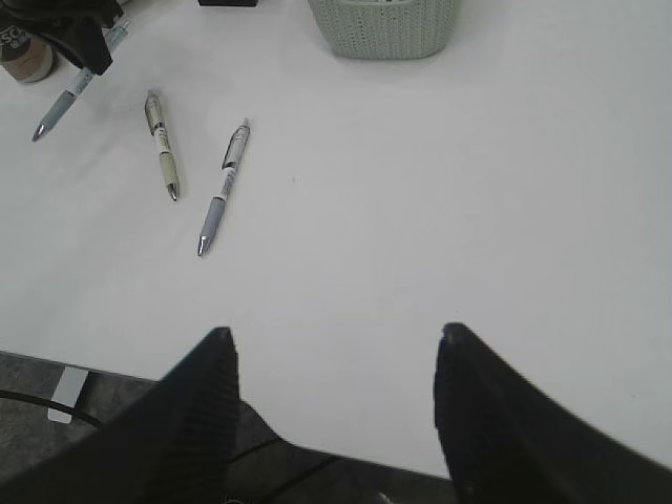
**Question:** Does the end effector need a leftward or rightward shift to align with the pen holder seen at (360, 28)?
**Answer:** right

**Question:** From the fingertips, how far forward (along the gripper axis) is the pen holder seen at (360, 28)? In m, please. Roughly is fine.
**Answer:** 0.42 meters

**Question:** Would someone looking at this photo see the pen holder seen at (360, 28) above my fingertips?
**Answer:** yes

